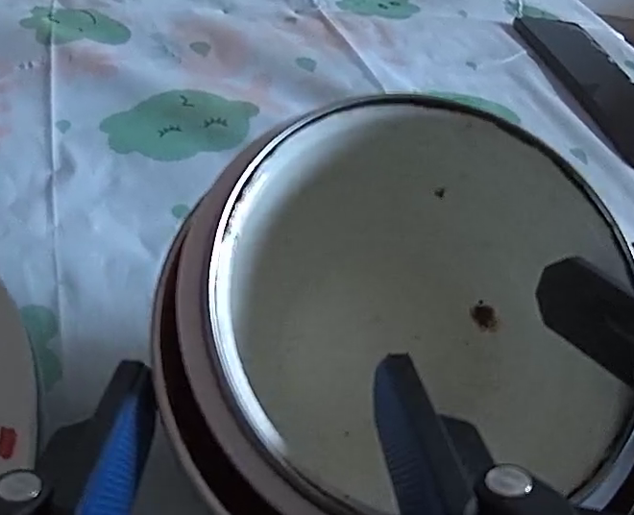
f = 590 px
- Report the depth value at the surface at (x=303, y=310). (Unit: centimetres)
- I'd estimate 16.1 centimetres.
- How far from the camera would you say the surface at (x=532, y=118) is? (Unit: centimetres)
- The camera is 32.8 centimetres from the surface at (x=532, y=118).
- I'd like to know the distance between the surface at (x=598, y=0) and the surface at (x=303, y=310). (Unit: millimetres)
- I'd say 2808 millimetres.
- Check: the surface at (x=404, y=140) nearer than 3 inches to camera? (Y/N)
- N.
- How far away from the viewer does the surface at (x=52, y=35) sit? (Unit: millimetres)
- Close to 285 millimetres.
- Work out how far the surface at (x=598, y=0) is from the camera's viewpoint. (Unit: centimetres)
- Maybe 232.6 centimetres.
